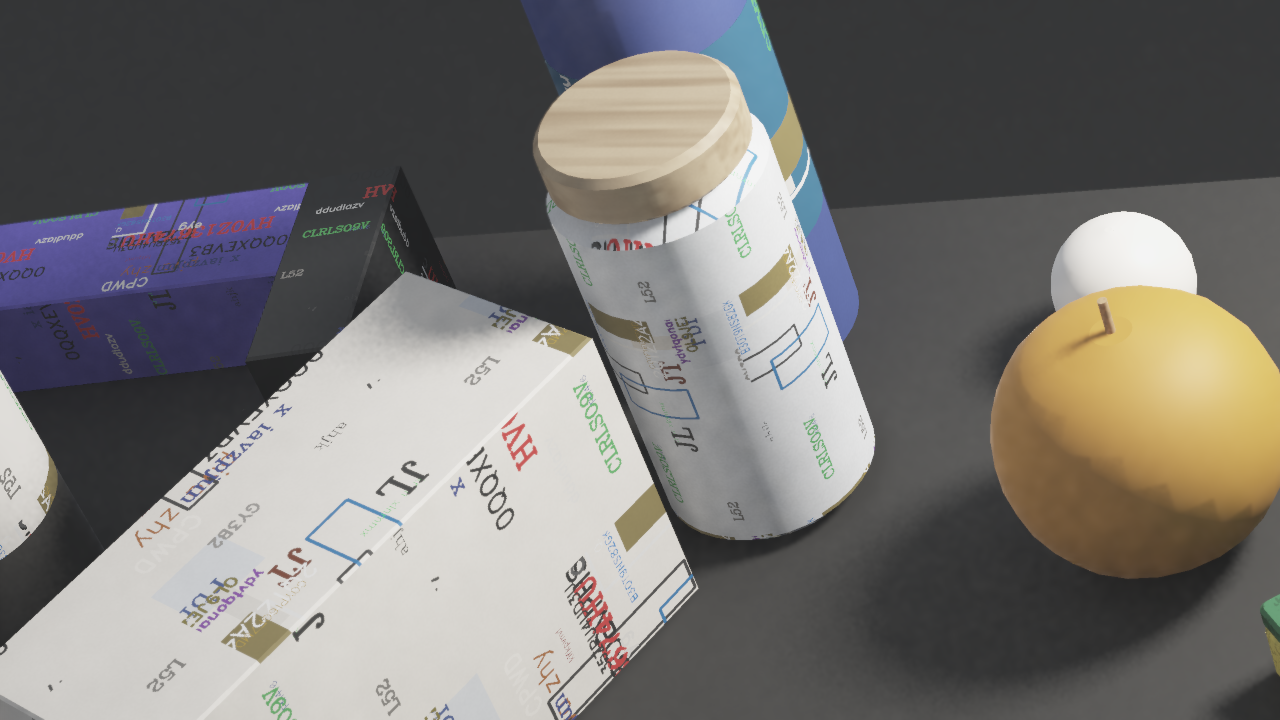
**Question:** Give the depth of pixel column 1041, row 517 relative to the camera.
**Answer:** 0.796 meters

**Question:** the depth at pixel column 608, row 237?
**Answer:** 0.808 meters

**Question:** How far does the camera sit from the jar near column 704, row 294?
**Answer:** 0.815 meters

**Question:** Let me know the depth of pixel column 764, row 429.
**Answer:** 0.845 meters

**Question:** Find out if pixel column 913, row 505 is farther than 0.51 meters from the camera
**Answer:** yes

